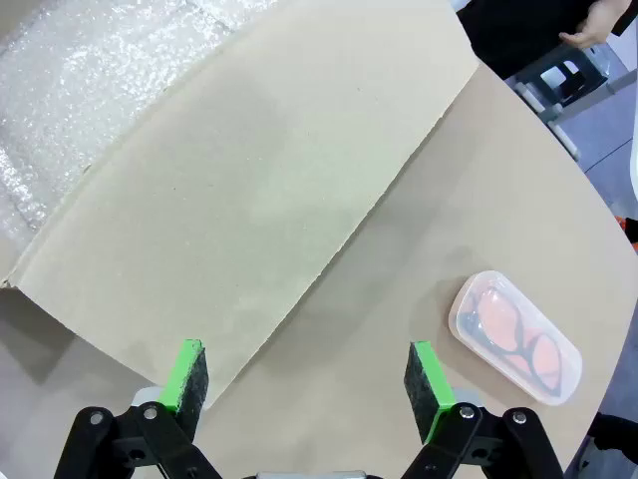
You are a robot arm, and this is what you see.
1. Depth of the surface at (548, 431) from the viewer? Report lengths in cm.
28.1 cm
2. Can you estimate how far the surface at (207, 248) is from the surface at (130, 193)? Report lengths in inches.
1.9 in
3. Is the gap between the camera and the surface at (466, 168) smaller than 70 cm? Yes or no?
yes
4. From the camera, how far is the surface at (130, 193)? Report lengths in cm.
14.3 cm
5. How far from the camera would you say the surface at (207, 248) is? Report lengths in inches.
6.8 in
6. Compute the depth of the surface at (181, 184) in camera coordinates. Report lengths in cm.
15.6 cm
